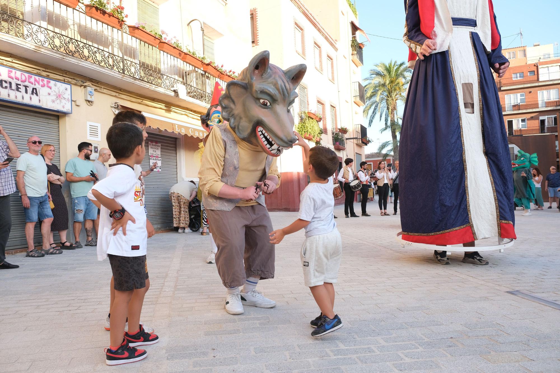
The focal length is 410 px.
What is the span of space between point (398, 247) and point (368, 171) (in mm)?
13742

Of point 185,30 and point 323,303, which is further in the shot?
point 185,30

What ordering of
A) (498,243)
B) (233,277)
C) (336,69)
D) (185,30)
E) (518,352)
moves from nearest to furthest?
1. (518,352)
2. (233,277)
3. (498,243)
4. (185,30)
5. (336,69)

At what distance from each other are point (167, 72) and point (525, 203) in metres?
11.4

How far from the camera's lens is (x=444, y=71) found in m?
5.09

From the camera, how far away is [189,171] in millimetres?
12703

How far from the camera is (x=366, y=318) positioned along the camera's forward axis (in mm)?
3139

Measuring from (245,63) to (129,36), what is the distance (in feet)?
21.8

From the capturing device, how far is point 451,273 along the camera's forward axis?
4641 mm

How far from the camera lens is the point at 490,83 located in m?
5.14

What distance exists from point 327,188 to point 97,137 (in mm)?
7802

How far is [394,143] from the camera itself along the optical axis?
35.6m

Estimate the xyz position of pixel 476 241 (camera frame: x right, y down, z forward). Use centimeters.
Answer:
(325, 91, 682)

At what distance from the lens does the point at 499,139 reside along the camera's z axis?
5.02m

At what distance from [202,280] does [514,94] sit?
182ft

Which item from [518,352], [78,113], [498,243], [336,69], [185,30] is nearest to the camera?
[518,352]

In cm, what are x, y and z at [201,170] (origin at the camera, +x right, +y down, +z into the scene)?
(-63, -13, 329)

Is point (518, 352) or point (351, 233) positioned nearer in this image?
point (518, 352)

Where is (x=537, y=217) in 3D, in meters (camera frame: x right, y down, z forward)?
(7.38, 0.89, 11.80)

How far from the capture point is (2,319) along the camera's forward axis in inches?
131

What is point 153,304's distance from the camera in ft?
12.1

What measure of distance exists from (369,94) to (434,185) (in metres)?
34.0

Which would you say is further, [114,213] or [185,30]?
[185,30]
